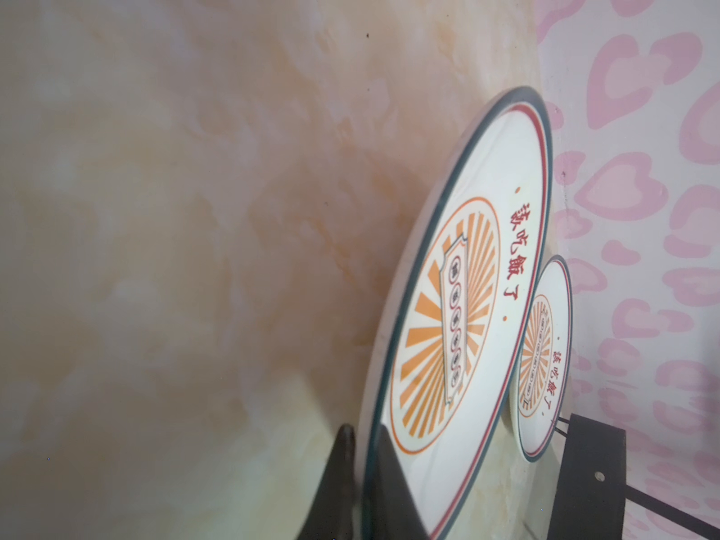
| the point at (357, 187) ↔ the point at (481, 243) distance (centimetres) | 7.4 |
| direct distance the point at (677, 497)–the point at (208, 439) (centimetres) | 81.4 |
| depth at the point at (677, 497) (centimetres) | 53.0 |
